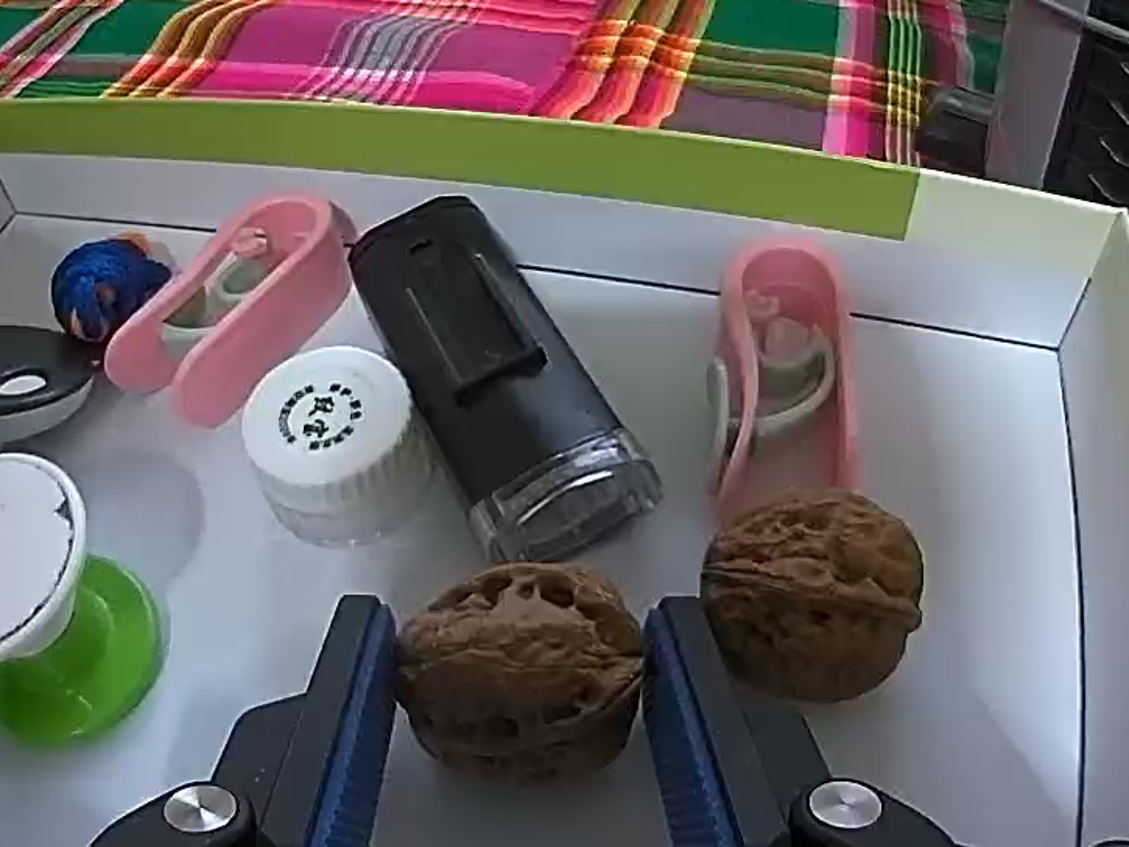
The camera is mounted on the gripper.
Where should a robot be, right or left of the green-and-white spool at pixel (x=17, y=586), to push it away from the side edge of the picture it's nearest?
left
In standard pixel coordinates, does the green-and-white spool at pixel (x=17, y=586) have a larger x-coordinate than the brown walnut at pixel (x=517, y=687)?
no
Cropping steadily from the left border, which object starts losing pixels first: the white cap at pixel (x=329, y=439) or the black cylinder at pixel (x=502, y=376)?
the white cap
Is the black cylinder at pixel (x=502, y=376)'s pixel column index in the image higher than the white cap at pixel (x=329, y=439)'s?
yes
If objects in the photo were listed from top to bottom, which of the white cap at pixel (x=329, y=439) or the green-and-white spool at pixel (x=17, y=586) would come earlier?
the white cap
